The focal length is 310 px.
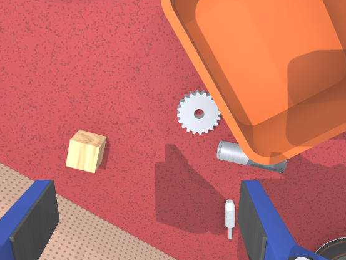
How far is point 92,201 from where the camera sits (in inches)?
13.40

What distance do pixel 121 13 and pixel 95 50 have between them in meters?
0.04

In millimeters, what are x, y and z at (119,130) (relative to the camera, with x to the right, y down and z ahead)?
(-53, 0, 310)

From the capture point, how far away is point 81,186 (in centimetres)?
33.5

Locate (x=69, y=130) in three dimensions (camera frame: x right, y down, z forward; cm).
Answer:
(-10.3, 0.1, 31.2)

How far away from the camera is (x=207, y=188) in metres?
0.33

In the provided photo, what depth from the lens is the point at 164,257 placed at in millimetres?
891

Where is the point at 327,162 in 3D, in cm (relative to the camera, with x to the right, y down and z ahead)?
(15.6, 3.2, 31.1)

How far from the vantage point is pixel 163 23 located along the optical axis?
0.27 meters

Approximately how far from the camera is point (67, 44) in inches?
11.14

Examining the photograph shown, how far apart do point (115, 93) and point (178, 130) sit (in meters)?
0.07

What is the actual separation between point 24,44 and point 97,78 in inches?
2.82

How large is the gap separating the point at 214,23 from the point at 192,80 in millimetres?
54

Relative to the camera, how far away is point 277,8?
0.26 m

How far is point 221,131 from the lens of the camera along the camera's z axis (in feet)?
1.00

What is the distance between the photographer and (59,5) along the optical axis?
271mm
